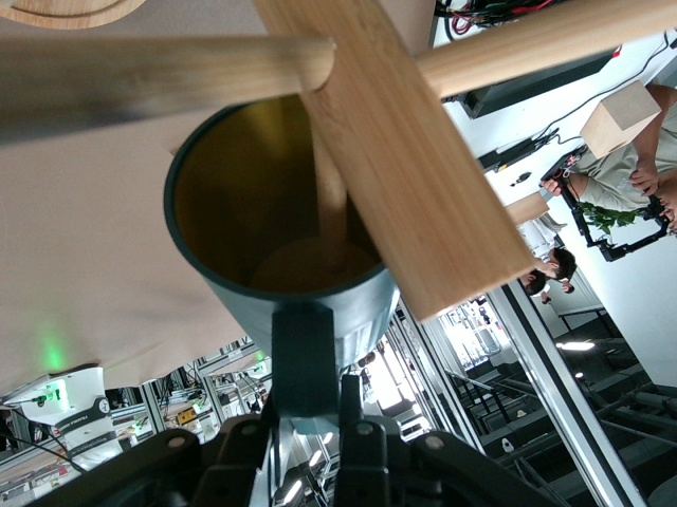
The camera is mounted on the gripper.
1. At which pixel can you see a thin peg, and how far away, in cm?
(330,195), 11 centimetres
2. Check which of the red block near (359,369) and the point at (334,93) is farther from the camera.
not in this picture
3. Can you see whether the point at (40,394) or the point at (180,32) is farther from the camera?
the point at (40,394)
